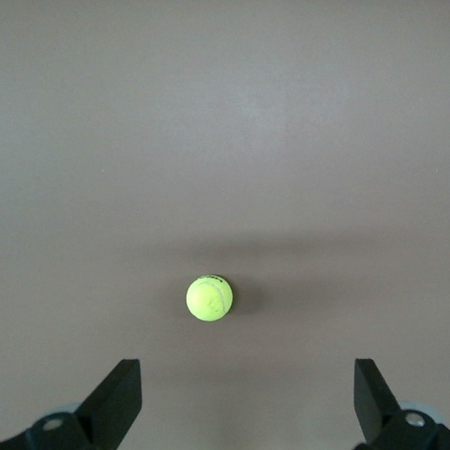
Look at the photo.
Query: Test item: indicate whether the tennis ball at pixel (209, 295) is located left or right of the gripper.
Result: left
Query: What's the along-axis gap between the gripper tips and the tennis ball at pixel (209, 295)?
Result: approximately 0.330 m
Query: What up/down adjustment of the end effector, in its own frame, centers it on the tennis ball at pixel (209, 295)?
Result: down by 0.058 m
